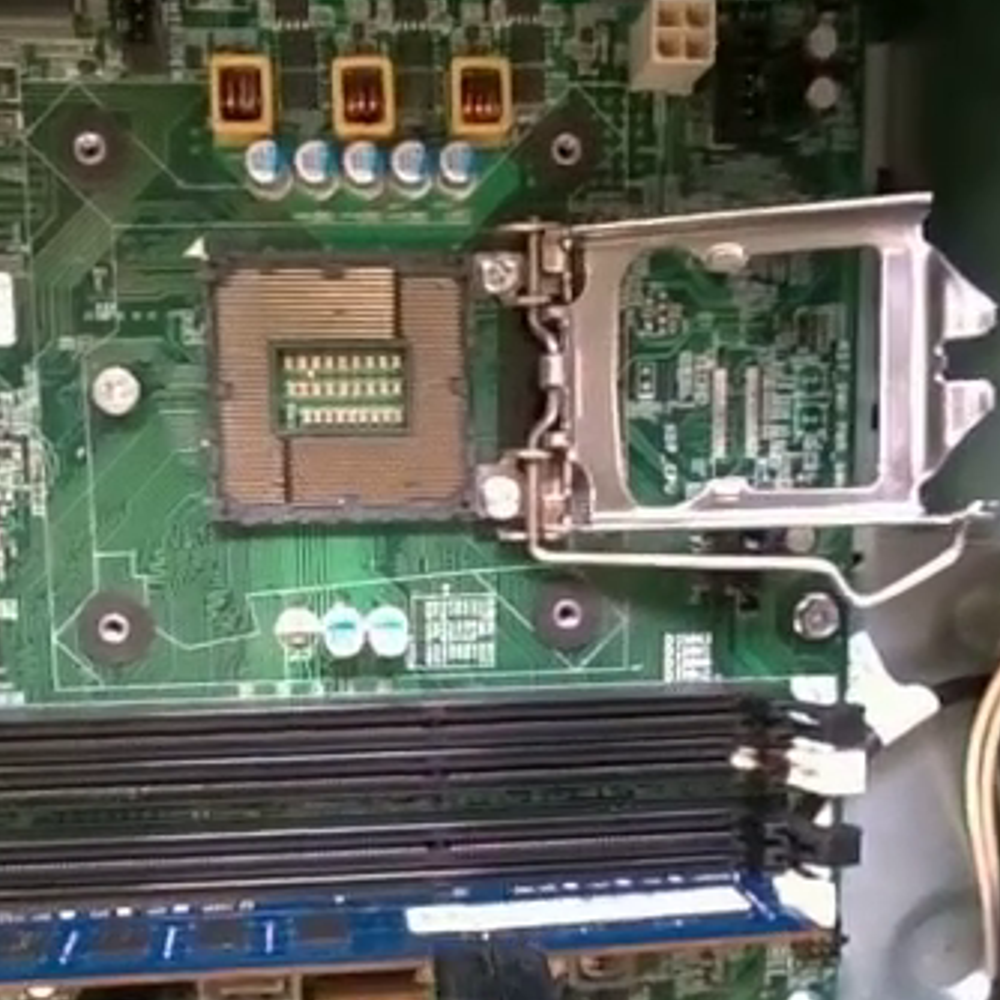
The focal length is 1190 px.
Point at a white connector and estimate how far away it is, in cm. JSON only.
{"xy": [675, 31], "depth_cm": 17.4}
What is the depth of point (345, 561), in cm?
19.5
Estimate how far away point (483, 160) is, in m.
0.19
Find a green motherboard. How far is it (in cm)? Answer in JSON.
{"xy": [196, 172], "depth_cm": 18.3}
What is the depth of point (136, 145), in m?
0.18
